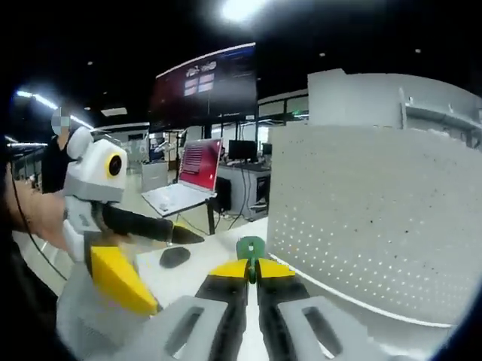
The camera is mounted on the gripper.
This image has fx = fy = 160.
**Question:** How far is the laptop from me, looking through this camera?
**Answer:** Around 74.3 cm.

